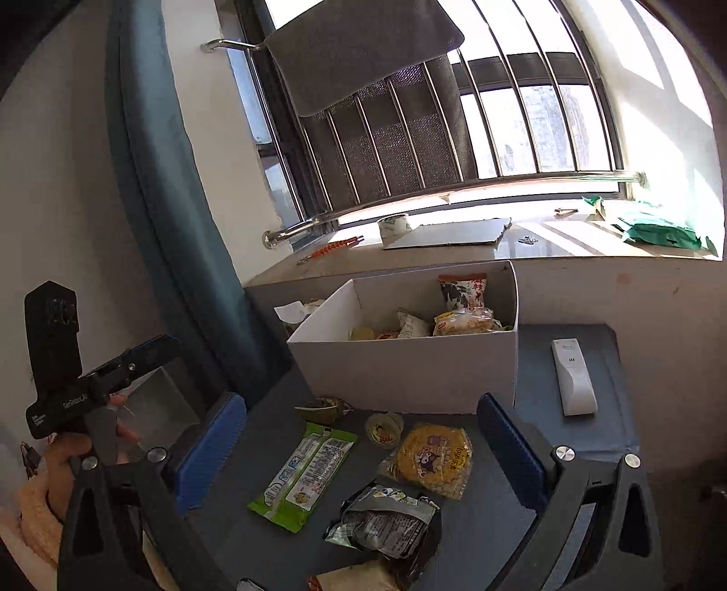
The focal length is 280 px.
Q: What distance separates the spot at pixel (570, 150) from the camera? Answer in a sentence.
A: The spot at pixel (570, 150) appears at a camera distance of 518 millimetres.
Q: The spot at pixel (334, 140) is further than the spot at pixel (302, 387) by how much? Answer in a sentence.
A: The spot at pixel (334, 140) sits deeper in the scene than the spot at pixel (302, 387), by 395 millimetres.
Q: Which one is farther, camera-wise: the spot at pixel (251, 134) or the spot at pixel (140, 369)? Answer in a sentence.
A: Between the spot at pixel (140, 369) and the spot at pixel (251, 134), the one that lies farther from the camera is the spot at pixel (251, 134).
